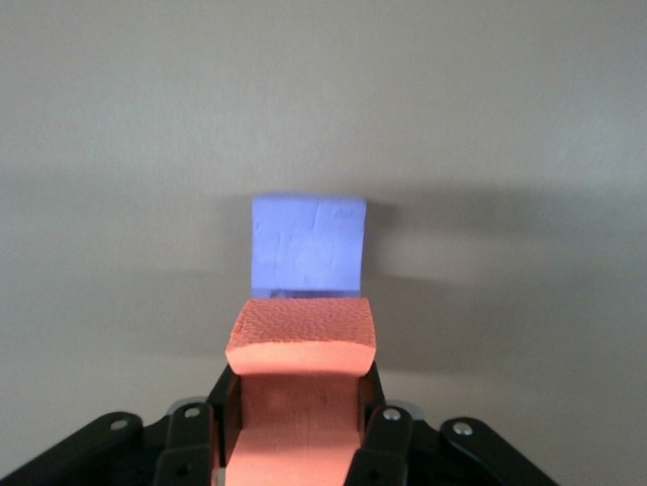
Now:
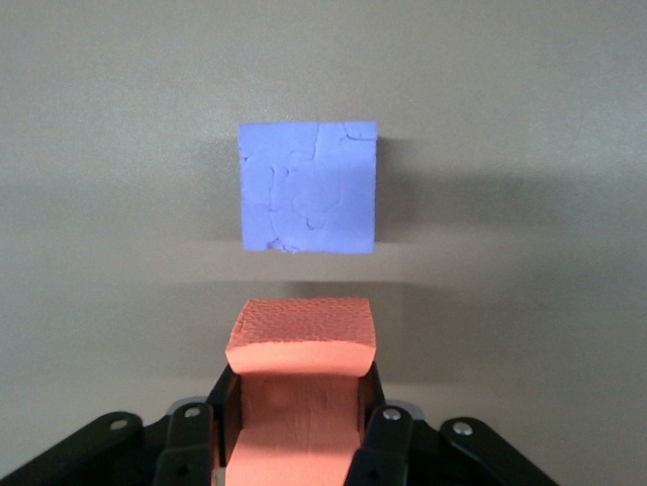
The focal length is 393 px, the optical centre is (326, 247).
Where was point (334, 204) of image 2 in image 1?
[328, 264]
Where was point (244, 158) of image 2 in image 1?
[256, 224]
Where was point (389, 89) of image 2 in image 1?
[381, 162]
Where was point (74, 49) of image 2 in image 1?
[118, 113]
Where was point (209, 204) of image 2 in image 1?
[224, 247]
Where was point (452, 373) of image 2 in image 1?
[426, 404]
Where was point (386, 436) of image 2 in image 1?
on the gripper
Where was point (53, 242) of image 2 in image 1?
[87, 272]
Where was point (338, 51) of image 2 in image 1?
[339, 128]
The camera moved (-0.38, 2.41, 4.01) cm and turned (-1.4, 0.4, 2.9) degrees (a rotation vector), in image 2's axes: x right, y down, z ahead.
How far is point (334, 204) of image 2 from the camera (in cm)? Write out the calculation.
Match in image 1: (328, 264)
Lens distortion: small
With the camera's turn undone = (328, 264) rotated by (1.4, -0.4, -2.9) degrees = (326, 254)
Shift in y = 254 − 204 = 50 px
Pixels from centre = 254 − 247 = 7 px
Depth = (focal length × move down − pixels from centre × move ahead) ÷ shift = (393 × 2.41 − 7 × 4.01) ÷ 50 = (947.13 − 28.07) ÷ 50 = 919.06 ÷ 50 = 18.4 cm
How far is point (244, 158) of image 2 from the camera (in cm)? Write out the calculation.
Match in image 1: (256, 224)
Lens distortion: small
With the camera's turn undone = (256, 224) rotated by (1.4, -0.4, -2.9) degrees = (252, 218)
Shift in y = 218 − 158 = 60 px
Pixels from centre = 218 − 247 = -29 px
Depth = (focal length × move down − pixels from centre × move ahead) ÷ shift = (393 × 2.41 − (-29) × 4.01) ÷ 60 = (947.13 − (-116.29)) ÷ 60 = 1063.42 ÷ 60 = 17.7 cm
